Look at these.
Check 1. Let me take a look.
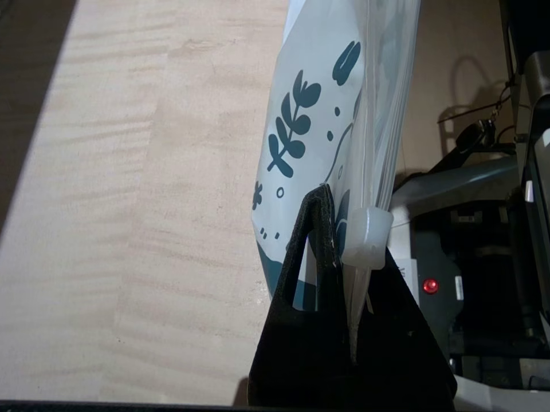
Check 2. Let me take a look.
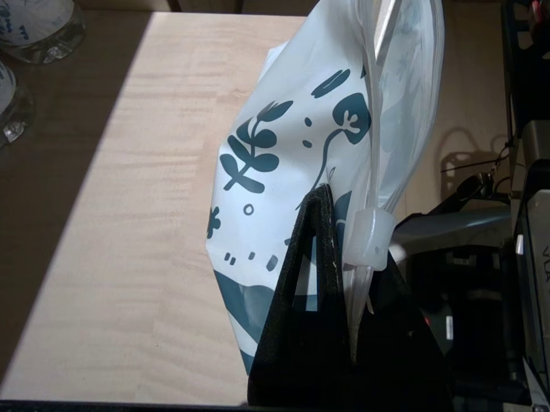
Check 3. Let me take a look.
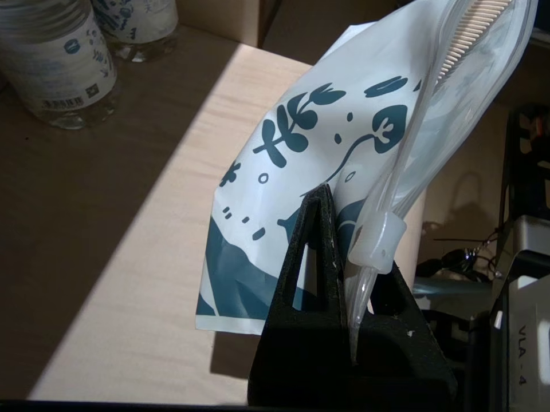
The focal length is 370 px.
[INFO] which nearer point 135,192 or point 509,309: point 135,192
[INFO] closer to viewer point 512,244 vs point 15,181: point 15,181
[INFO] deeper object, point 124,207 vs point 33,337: point 124,207
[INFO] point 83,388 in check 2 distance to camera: 208 millimetres
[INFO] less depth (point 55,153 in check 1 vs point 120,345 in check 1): point 120,345 in check 1
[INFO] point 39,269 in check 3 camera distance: 243 millimetres
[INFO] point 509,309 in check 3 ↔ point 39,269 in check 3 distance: 463 millimetres
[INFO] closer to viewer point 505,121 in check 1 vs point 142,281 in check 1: point 142,281 in check 1
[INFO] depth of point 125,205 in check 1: 211 millimetres
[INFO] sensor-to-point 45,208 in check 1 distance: 219 millimetres
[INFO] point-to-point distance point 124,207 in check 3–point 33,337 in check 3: 94 millimetres
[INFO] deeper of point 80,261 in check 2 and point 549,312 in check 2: point 549,312 in check 2
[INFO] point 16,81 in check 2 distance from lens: 277 millimetres
